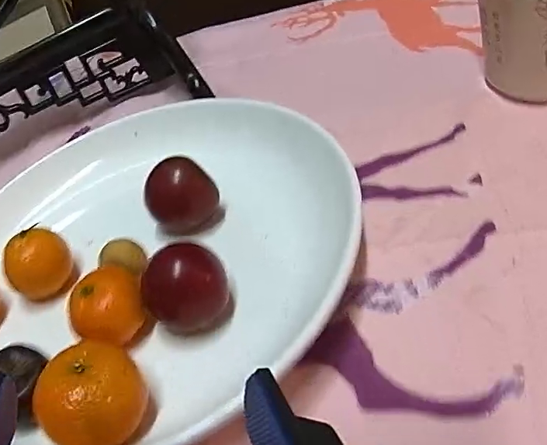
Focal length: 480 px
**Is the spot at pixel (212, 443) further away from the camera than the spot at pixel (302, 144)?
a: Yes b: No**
b: No

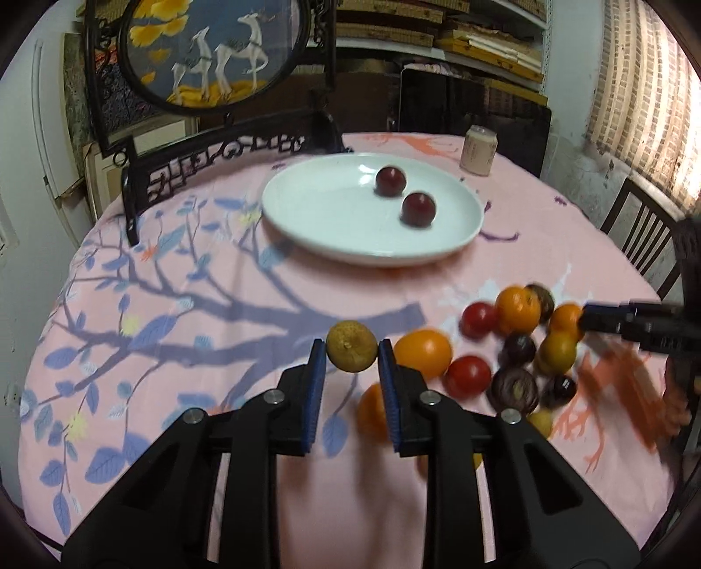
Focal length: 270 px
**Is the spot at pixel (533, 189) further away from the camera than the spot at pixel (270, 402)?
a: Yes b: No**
a: Yes

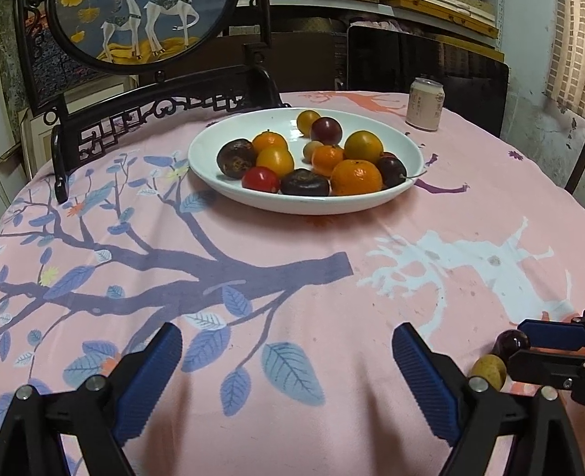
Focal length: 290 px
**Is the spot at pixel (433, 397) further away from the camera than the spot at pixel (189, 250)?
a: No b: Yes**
a: No

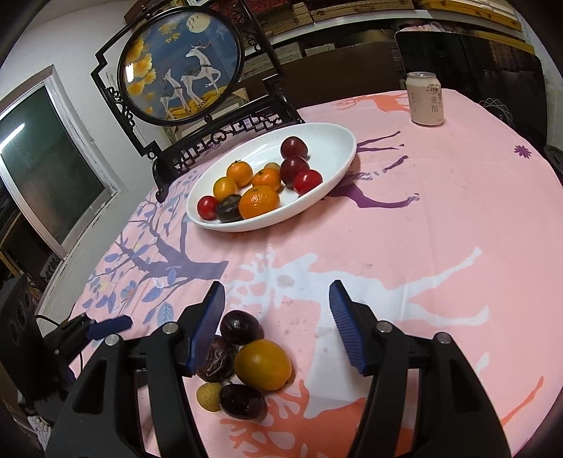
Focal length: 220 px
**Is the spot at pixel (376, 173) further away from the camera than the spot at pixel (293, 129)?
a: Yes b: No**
b: No

